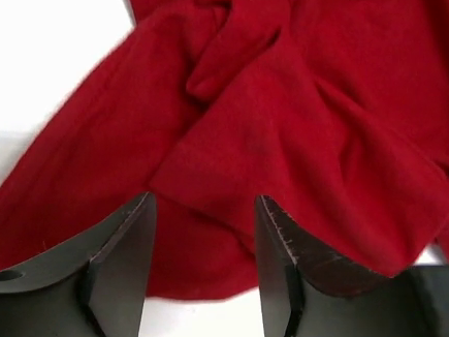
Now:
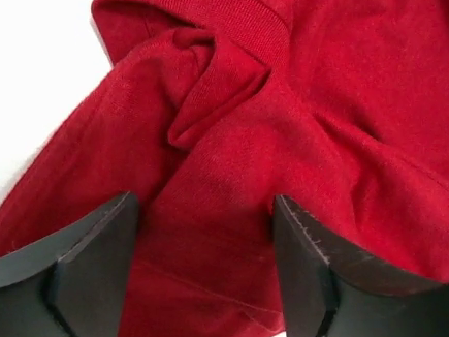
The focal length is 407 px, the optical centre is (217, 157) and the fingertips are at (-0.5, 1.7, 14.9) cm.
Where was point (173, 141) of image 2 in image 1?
[191, 90]
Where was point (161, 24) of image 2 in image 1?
out of view
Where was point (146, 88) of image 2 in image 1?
[169, 41]
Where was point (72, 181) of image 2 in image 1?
[98, 123]
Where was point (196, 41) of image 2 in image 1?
[215, 3]
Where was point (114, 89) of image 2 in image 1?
[140, 40]
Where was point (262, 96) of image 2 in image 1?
[268, 57]
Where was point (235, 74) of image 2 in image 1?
[247, 34]
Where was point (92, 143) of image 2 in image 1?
[118, 88]
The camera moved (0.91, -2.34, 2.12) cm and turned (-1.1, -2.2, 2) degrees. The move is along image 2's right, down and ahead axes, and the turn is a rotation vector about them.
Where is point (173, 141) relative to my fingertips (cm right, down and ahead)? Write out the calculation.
In image 1: (191, 90)
Lens distortion: small
With the camera's turn undone = (191, 90) rotated by (1.1, 2.2, -2) degrees = (204, 83)
Parallax in y = 83 - 141 = -58 px
Pixels from centre = 83 - 157 = -74 px
Depth = (focal length * move down - pixels from centre * move ahead) / parallax = (407 * (-2.34) - (-74) * 2.12) / (-58) = (-952.38 - (-156.88)) / (-58) = -795.5 / (-58) = 13.7 cm
Right of the camera = (x - centre x) * depth / focal length = (173 - 217) * 13.7 / 407 = -1.5 cm
Down from the camera = (y - centre y) * depth / focal length = (141 - 157) * 13.7 / 407 = -0.5 cm
From the fingertips = (right, down, depth) - fingertips = (-1.5, -0.5, 13.7) - (-0.5, 1.7, 14.9) = (-1.0, -2.2, -1.2) cm
Between the fingers? no
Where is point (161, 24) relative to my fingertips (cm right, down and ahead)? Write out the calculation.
In image 1: out of view, so can't triangulate
Depth by eye ≈ 13.9 cm
Right of the camera = (x - centre x) * depth / focal length = (161 - 217) * 13.9 / 407 = -1.9 cm
Down from the camera = (y - centre y) * depth / focal length = (24 - 157) * 13.9 / 407 = -4.5 cm
From the fingertips = (right, down, depth) - fingertips = (-1.9, -4.5, 13.9) - (-0.5, 1.7, 14.9) = (-1.4, -6.2, -1.0) cm
Between the fingers? no
